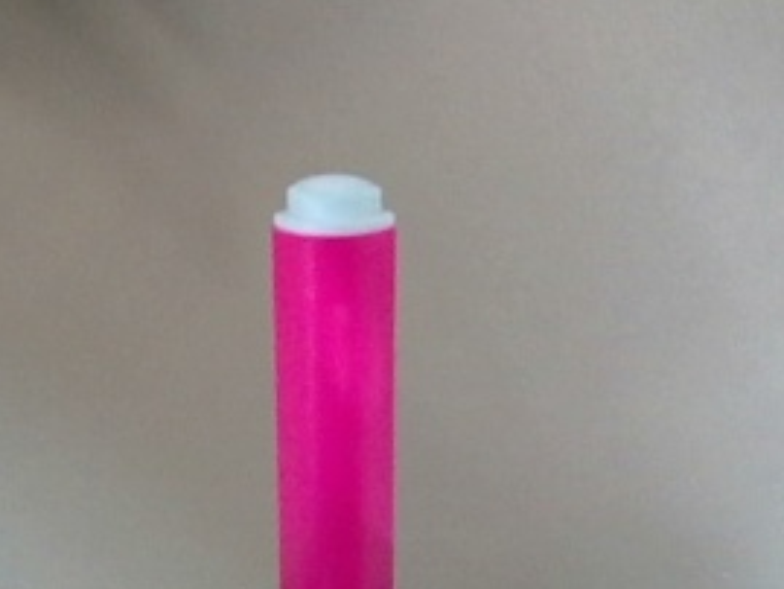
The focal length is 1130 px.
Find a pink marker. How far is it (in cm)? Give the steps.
Position in the image: (339, 494)
Edges: (278, 549), (394, 549)
Apparent size = 394 − 278 = 116 px
Actual size ≈ 1.5 cm
Distance from the camera = focal length × actual size ÷ apparent size = 1130 × 1.5 ÷ 116 = 14.6 cm
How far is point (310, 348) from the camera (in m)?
0.136
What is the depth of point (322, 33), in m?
0.306
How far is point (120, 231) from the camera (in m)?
0.348
